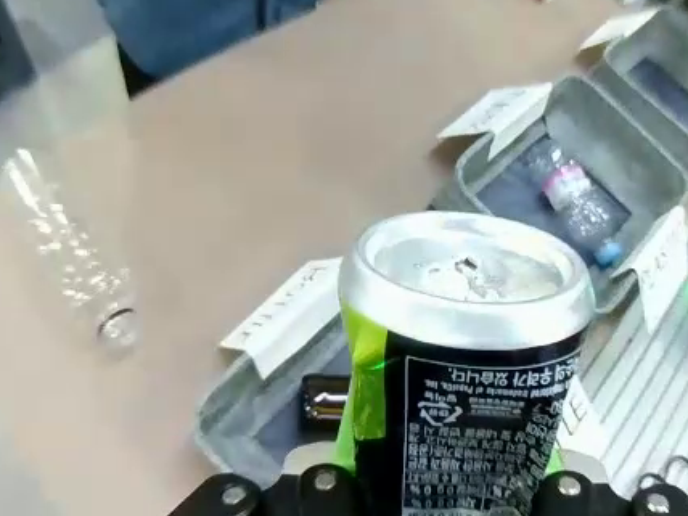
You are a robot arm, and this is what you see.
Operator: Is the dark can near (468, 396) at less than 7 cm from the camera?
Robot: No.
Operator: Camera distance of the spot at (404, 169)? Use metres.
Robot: 0.70 m.
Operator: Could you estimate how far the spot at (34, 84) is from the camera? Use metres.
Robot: 1.77 m.
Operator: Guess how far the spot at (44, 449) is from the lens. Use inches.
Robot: 19 in.
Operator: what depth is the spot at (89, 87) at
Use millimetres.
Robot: 1770 mm.
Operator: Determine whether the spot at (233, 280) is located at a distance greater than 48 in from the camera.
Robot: No.
